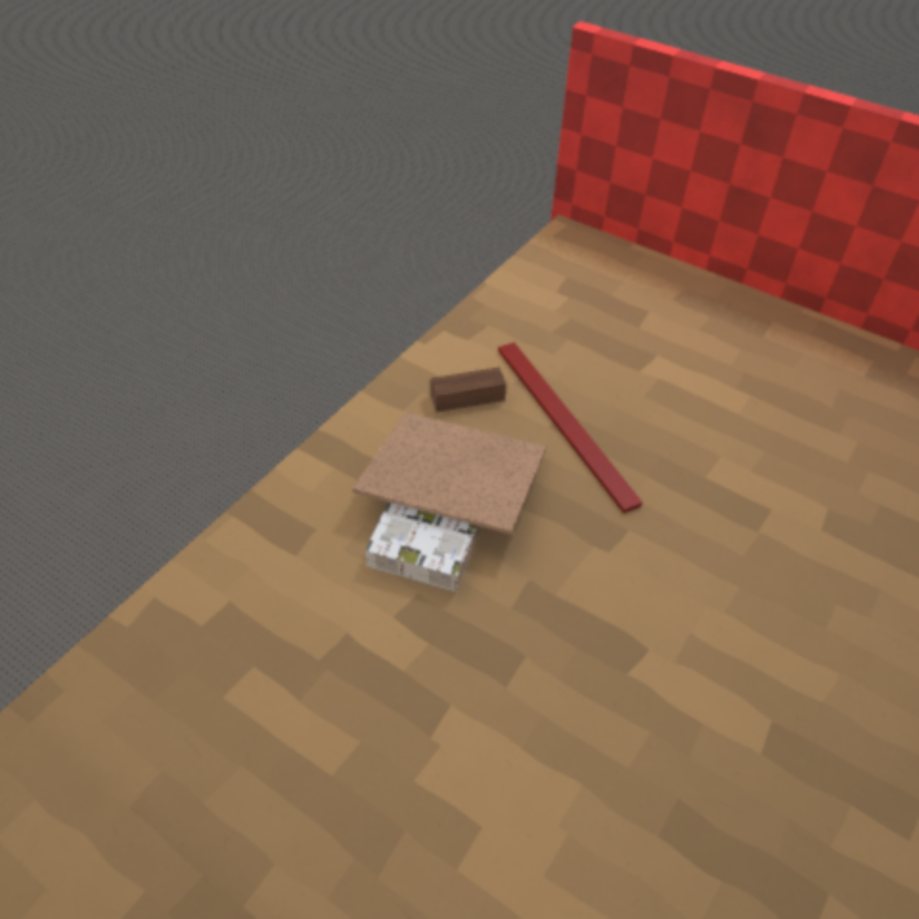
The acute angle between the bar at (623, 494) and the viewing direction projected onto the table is 27 deg.
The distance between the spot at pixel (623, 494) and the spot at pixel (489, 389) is 0.196 m.
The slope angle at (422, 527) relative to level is 0 deg.
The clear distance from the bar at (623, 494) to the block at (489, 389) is 0.026 m.
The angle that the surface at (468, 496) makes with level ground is 13 deg.
